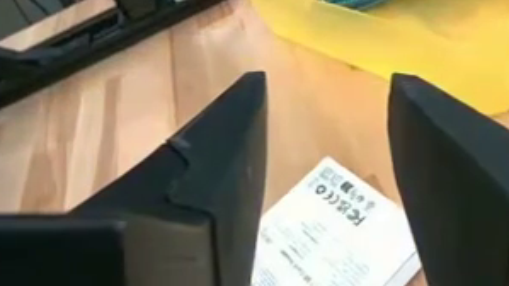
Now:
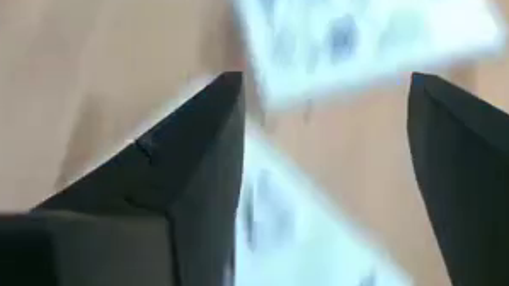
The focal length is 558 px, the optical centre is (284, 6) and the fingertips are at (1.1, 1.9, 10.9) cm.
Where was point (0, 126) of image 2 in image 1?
out of view
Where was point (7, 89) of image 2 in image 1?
out of view
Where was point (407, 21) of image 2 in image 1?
[345, 270]
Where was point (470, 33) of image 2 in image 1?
[400, 244]
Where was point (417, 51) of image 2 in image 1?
out of view
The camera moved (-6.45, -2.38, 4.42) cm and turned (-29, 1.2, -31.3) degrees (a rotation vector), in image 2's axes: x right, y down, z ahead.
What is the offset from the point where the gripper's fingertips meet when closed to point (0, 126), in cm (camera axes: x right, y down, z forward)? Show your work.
Match in image 1: out of view, so can't triangulate
Depth ≈ 23.7 cm
Right of the camera ≈ -12.2 cm
Down from the camera ≈ 5.2 cm
Offset = (right, down, depth) - fingertips = (-12.2, 5.2, 23.7) - (1.1, 1.9, 10.9) = (-13.3, 3.3, 12.8) cm
Between the fingers? no
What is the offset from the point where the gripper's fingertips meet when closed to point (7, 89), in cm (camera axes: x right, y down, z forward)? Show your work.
Match in image 1: out of view, so can't triangulate
Depth ≈ 24.6 cm
Right of the camera = (x - centre x) * depth / focal length = (7 - 284) * 24.6 / 558 = -12.2 cm
Down from the camera = (y - centre y) * depth / focal length = (89 - 6) * 24.6 / 558 = 3.7 cm
Offset = (right, down, depth) - fingertips = (-12.2, 3.7, 24.6) - (1.1, 1.9, 10.9) = (-13.3, 1.8, 13.7) cm
Between the fingers? no
